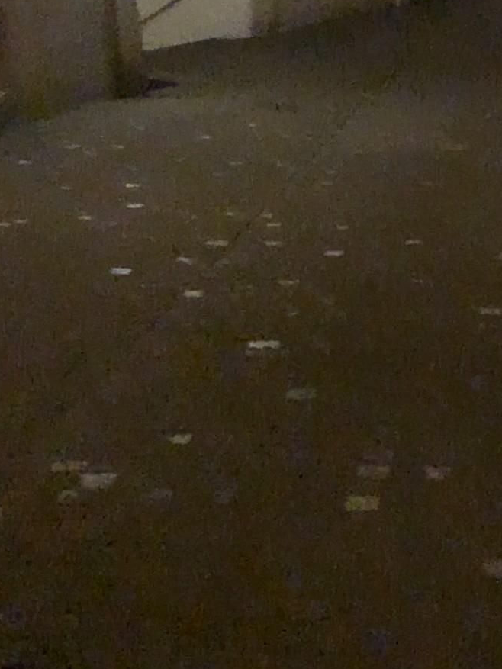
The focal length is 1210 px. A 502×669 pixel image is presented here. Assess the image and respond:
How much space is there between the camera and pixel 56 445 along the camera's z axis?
142 inches

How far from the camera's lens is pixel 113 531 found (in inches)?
121

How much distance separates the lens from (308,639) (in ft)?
8.33

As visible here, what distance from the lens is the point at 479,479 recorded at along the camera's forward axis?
3.28m

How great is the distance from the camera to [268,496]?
322cm

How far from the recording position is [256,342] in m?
4.51

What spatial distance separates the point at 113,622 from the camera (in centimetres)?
264

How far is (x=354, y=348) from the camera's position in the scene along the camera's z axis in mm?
4417
